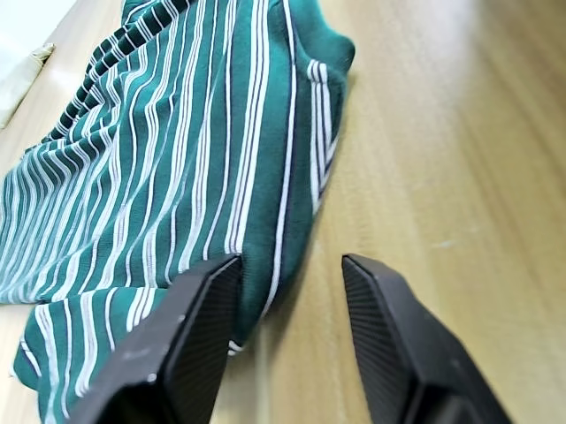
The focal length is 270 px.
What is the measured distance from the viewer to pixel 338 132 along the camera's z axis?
0.403 ft

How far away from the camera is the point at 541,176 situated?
8.6 centimetres

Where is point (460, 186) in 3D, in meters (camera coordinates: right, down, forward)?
(0.062, -0.016, 0.096)

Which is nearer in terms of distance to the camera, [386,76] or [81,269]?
[386,76]

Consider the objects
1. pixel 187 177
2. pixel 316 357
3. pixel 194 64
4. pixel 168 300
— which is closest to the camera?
pixel 168 300

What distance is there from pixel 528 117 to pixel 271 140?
0.093m

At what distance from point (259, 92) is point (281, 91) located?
0.011 meters

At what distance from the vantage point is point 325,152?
118mm

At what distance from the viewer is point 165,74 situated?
220 mm

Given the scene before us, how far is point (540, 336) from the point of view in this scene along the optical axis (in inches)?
2.95

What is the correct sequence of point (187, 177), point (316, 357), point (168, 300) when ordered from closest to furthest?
1. point (168, 300)
2. point (316, 357)
3. point (187, 177)

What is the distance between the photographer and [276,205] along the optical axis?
0.354 ft

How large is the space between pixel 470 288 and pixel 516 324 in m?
0.015

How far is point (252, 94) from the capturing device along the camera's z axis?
0.124 meters

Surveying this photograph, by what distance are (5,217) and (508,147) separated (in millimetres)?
507

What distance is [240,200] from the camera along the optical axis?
0.363 feet

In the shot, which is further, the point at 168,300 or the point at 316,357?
the point at 316,357

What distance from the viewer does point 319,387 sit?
9.8cm

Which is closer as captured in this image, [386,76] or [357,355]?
[357,355]

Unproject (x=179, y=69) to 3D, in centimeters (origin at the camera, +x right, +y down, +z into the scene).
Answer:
(-8.3, -12.6, 20.8)

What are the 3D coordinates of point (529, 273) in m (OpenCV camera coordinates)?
(0.073, 0.013, 0.080)

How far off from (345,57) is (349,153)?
1.80 inches

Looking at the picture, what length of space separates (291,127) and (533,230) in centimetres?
9.3
